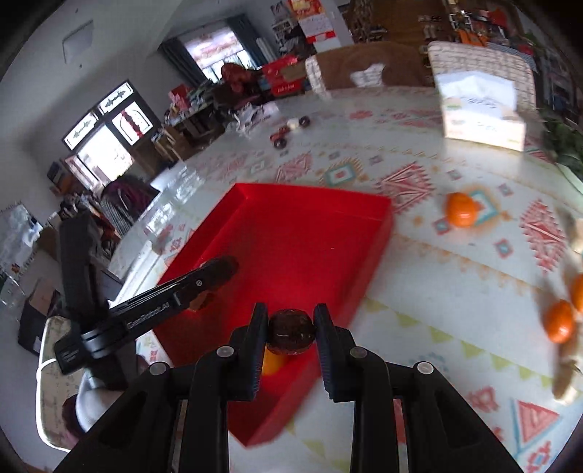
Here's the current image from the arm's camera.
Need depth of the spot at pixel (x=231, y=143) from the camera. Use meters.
0.591 meters.
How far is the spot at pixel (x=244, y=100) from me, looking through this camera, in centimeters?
280.9 centimeters.
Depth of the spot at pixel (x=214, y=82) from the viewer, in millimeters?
3004 millimeters.
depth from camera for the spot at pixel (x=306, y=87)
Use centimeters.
208.5 centimeters.
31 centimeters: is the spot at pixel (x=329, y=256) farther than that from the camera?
Nope.
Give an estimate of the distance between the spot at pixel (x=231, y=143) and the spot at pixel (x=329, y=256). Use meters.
0.536 meters.
